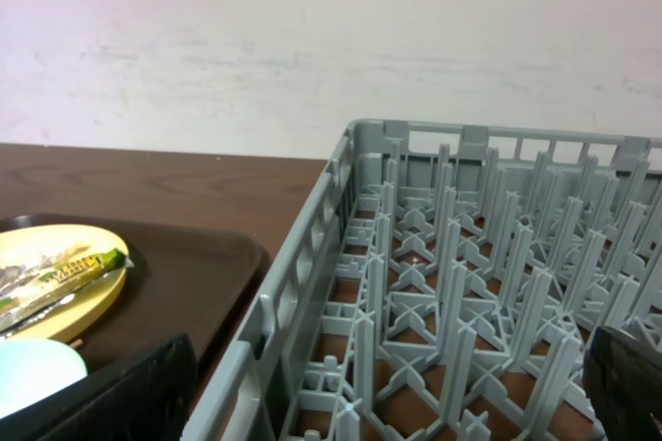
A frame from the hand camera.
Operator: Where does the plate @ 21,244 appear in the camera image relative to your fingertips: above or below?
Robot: Above.
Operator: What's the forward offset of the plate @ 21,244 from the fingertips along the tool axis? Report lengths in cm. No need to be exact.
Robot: 26 cm.
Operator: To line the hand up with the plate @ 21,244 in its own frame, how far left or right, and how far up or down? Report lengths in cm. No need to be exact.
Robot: Left 35 cm, down 11 cm.
